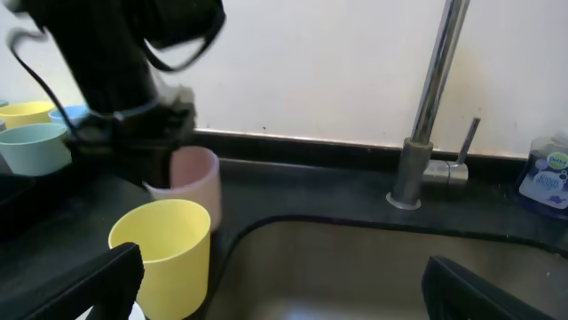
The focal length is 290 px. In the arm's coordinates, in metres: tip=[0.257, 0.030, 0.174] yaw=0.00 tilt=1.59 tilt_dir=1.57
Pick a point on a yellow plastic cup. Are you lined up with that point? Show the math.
Yellow plastic cup: pixel (164, 249)
Spot straight below the gripper: below the picture
Gap right in the picture ≈ -0.107 m
Gap up in the picture ≈ 0.124 m
Picture right, in the arm's axes = (cos(yaw), sin(yaw)) = (cos(0.00), sin(0.00)) = (1.000, 0.000)
Picture up, in the arm's axes = (-sin(yaw), cos(yaw)) = (0.000, 1.000)
Move = gap right · picture right + gap up · picture up = -0.107 · (1.000, 0.000) + 0.124 · (0.000, 1.000) = (-0.107, 0.124) m
Goal = tip + move = (0.257, 0.030) + (-0.107, 0.124) = (0.150, 0.154) m
Distance to move = √((-0.107)² + 0.124²) = 0.164 m
Lined up (within 0.02 m)? 0.164 ≥ 0.02, so no
